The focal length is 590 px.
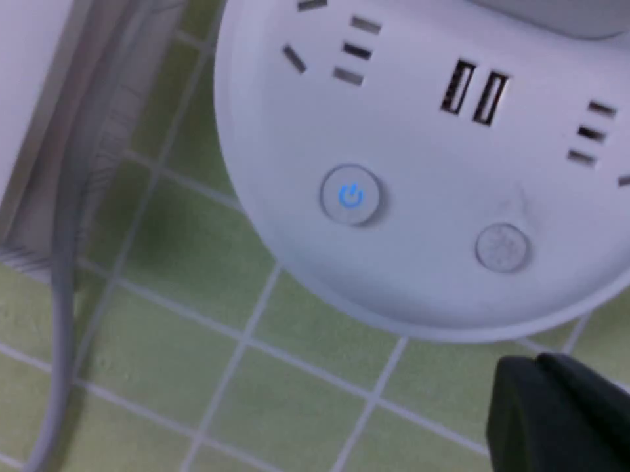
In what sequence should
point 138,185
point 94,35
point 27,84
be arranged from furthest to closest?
1. point 138,185
2. point 94,35
3. point 27,84

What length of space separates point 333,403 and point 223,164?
8.7cm

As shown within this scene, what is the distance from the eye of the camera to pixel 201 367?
198mm

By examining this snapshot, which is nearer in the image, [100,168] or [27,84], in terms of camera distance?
[27,84]

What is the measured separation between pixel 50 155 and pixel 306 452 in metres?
0.12

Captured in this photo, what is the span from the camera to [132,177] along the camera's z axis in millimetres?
187

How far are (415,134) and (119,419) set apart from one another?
13.7 centimetres

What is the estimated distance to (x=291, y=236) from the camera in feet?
0.53

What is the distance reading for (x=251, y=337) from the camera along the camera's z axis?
196 mm

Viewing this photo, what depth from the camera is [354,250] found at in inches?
6.24

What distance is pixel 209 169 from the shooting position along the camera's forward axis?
0.19m

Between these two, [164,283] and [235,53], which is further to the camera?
[164,283]

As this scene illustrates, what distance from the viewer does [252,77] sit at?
153mm

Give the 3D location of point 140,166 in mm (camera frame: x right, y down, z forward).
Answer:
(-55, -22, 187)

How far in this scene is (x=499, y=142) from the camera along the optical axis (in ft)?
0.50

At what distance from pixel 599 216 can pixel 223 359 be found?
12.2cm

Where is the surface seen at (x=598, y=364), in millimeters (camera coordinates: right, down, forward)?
(92, 42, 193)

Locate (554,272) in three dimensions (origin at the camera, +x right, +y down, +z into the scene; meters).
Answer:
(0.063, 0.010, 0.158)

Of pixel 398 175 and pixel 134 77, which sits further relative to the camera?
pixel 134 77

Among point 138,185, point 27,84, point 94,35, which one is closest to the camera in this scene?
point 27,84

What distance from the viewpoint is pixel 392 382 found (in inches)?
7.75

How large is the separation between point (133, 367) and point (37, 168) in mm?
71

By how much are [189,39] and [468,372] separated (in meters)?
0.14
